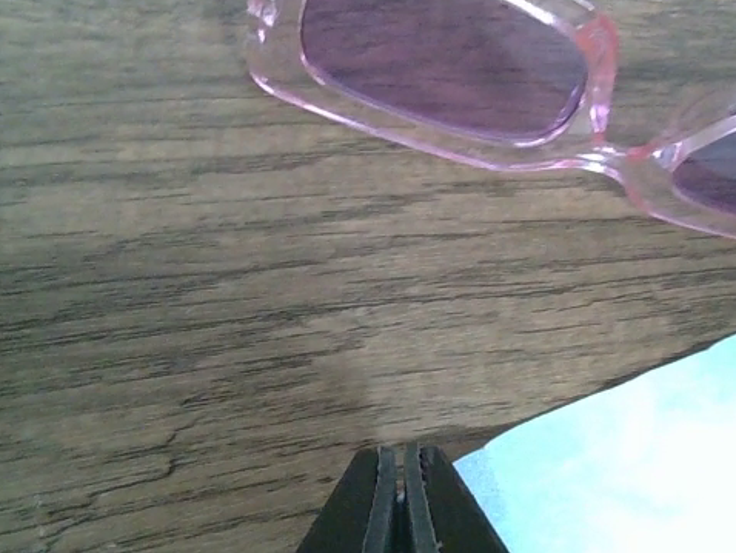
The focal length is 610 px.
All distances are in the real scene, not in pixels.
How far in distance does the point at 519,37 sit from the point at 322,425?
9.6 centimetres

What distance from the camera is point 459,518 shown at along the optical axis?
2.66 inches

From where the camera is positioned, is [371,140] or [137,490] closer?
[137,490]

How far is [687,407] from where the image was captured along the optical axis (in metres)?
0.125

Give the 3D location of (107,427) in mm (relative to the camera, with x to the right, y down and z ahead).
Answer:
(-44, 25, 103)

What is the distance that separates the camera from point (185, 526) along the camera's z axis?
102 mm

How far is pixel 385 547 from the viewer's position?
0.065 m

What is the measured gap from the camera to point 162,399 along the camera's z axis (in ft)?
0.347

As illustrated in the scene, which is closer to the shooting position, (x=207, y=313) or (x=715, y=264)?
(x=207, y=313)

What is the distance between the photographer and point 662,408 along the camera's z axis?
0.123m

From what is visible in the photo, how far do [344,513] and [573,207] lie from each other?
0.285 feet

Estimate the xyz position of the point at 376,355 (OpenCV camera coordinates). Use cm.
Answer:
(0.2, 1.5, 11.4)

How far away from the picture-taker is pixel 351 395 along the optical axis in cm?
11.2

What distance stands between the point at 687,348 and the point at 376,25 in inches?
3.83

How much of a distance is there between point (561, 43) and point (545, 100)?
0.016 m

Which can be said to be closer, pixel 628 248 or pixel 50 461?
pixel 50 461

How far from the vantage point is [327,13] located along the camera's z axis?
12.7cm

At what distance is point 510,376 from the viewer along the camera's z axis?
0.118 meters

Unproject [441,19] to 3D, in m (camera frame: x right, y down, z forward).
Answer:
(0.016, -0.058, 0.133)

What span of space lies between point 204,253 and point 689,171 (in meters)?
0.110

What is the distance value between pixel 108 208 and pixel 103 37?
0.114ft
